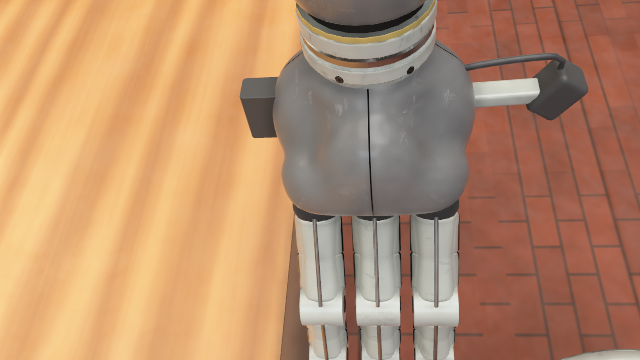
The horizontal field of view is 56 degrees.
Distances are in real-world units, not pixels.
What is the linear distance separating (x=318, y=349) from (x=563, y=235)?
1.064 metres

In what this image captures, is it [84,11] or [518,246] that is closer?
[84,11]

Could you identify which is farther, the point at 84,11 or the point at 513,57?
the point at 84,11

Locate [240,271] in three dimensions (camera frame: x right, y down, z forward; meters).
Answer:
(-0.064, 0.074, 0.483)

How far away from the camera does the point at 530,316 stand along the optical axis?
117.2 cm

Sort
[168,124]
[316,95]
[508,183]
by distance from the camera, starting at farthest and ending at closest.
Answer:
[508,183], [168,124], [316,95]

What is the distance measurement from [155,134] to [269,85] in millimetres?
319

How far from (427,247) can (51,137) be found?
1.465ft

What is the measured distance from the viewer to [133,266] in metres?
0.498

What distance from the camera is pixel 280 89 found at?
28.6cm

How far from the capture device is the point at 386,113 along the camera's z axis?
259 millimetres

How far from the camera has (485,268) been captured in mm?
1245

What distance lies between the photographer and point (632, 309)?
1.157 meters

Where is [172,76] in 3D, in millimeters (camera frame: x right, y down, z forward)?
(-156, -110, 633)

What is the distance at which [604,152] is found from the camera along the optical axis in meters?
1.383

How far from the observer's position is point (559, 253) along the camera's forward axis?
1245mm

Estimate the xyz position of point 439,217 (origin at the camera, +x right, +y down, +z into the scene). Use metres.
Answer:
(0.059, 0.018, 0.294)

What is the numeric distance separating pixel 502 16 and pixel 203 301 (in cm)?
148.6

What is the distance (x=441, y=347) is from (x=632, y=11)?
1.642 metres

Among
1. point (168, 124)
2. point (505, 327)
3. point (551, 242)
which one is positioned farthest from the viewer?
point (551, 242)

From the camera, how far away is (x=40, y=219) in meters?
0.539

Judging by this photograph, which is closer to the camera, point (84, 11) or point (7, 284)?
point (7, 284)

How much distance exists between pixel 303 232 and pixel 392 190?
6.2cm
